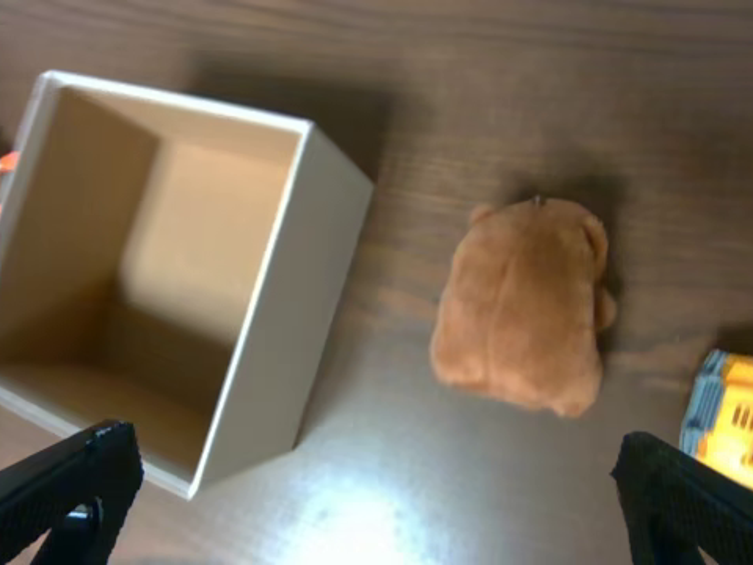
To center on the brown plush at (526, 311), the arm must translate right.
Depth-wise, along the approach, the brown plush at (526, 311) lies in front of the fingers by 12.2 cm.
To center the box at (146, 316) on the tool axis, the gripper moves 16.9 cm left and 10.8 cm down.
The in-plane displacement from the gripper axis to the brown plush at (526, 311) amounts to 6.5 cm right and 3.2 cm down.
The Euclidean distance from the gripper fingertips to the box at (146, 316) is 32.5 cm.
